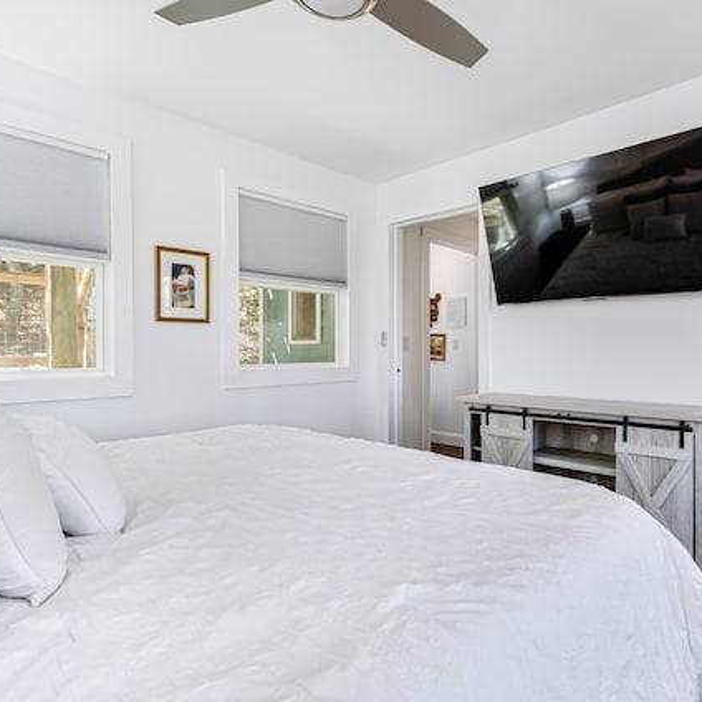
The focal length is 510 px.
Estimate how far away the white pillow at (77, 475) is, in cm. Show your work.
Opposite edges: (52, 416), (103, 534)
Physical size ≈ 28.7 cm
Size in the image = sqrt((103 - 52)^2 + (534 - 416)^2) = 129 px
Depth = focal length * physical size / size in the image = 510 * 28.7 / 129 = 113.5 cm
